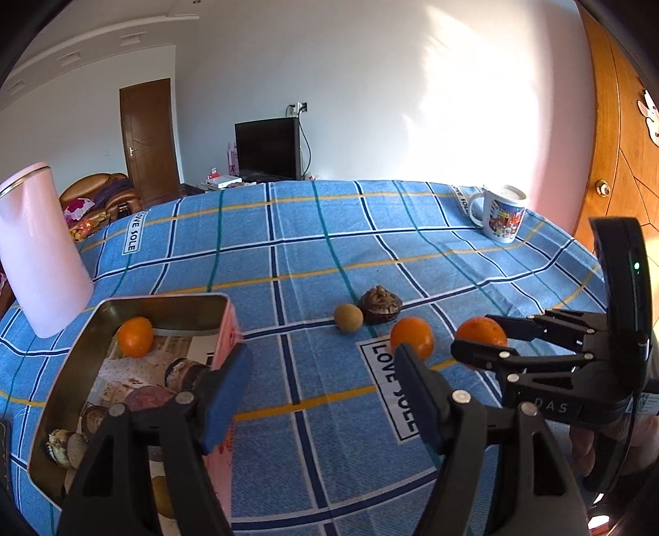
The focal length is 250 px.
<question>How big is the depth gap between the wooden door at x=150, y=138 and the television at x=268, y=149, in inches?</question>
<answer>49.1</answer>
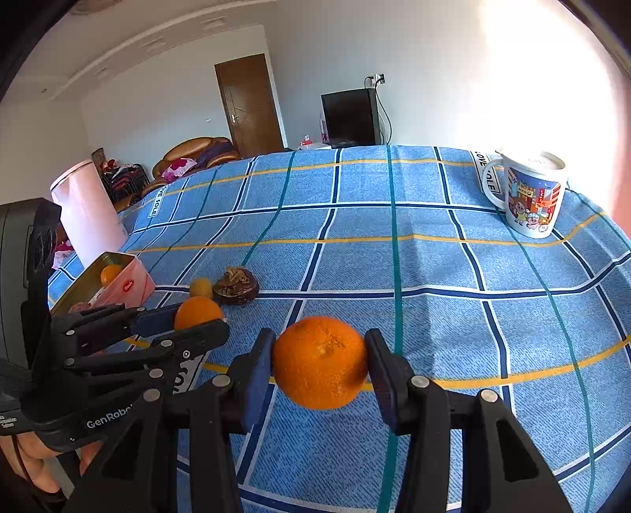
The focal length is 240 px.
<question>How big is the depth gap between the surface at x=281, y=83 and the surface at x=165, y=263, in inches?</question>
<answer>105.1</answer>
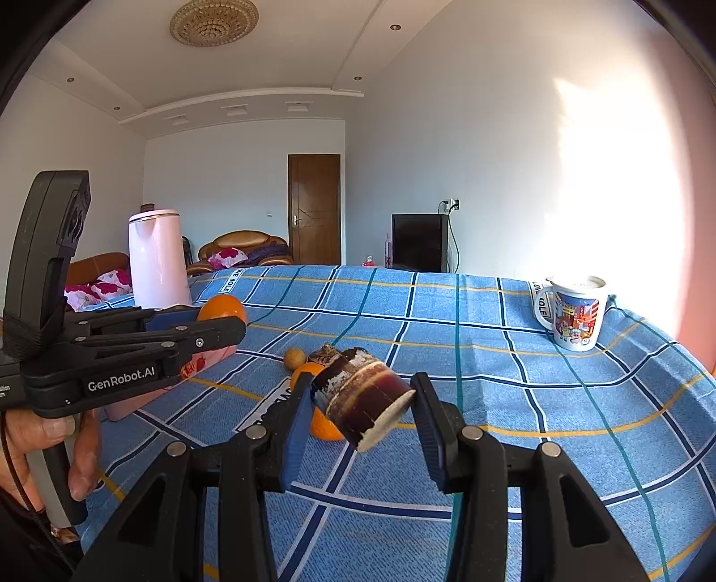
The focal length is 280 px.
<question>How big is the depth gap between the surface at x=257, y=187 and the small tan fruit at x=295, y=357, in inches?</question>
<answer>140.6</answer>
